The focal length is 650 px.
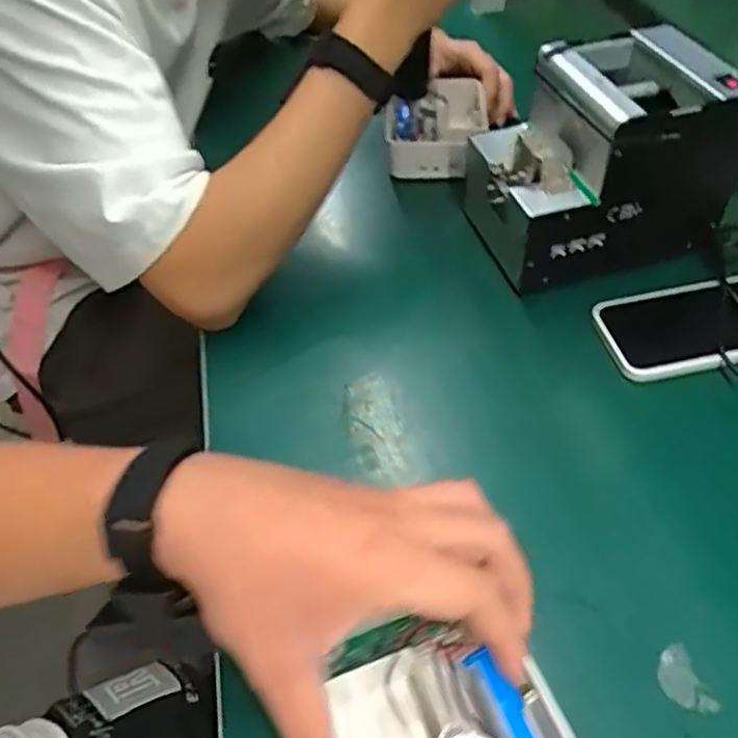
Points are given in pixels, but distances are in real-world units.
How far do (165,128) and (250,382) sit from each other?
0.23m

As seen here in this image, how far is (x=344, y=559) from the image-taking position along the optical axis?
0.909 ft

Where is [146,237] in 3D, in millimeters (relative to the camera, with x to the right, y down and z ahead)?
(-152, -90, 453)

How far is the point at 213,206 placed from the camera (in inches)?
17.85

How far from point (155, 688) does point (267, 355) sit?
0.917 ft

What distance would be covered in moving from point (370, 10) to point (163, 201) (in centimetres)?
20.2

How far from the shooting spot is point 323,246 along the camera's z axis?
1.882 feet

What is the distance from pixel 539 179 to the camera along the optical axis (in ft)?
1.62

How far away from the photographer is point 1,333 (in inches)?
27.11

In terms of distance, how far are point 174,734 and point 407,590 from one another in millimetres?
340

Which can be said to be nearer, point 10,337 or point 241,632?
point 241,632

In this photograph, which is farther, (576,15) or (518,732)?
(576,15)

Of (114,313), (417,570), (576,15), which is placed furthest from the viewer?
(576,15)

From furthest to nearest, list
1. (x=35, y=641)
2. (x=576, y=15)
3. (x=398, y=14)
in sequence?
1. (x=35, y=641)
2. (x=576, y=15)
3. (x=398, y=14)

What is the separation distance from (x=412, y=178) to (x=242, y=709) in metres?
0.49

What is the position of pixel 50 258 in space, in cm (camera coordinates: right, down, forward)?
(-31.5, -10.9, 66.1)

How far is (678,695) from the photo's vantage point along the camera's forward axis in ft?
1.09

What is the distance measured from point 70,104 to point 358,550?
36.7cm

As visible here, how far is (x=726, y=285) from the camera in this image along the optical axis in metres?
0.51

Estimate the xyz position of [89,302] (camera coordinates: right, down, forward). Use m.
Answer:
(-0.274, -0.065, 0.655)

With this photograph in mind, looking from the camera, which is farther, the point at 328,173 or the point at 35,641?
the point at 35,641

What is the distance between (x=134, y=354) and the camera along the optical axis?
687 millimetres

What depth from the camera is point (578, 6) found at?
1.01m
